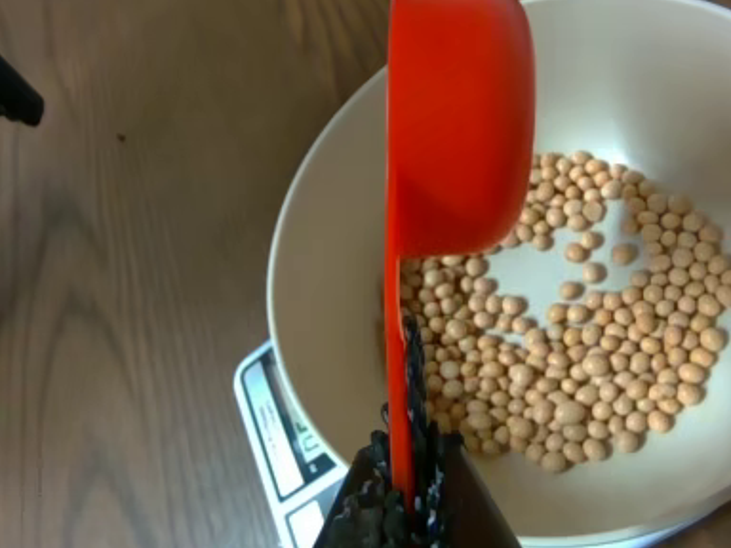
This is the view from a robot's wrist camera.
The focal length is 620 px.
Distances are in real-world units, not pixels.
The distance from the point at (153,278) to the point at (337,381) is 21.6 cm.
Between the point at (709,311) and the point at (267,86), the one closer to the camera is the point at (709,311).
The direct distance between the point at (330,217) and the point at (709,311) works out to 13.0 cm.
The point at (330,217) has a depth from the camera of 22.1 cm.
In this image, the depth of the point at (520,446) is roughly 20.3 cm.
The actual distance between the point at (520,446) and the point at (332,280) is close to 8.6 cm.
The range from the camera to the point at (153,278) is 37.8 cm.
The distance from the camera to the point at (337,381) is 20.0 cm.
